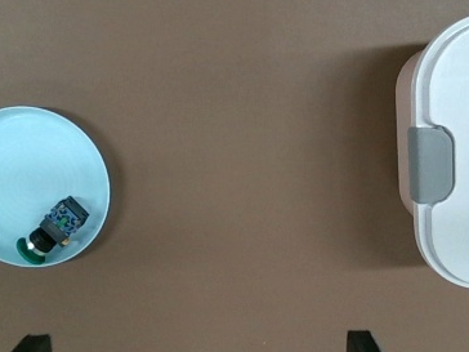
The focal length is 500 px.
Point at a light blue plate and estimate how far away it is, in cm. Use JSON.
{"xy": [19, 160], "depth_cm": 56.7}
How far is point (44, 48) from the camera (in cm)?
54.8
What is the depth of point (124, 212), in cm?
57.8
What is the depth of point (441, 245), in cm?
42.5
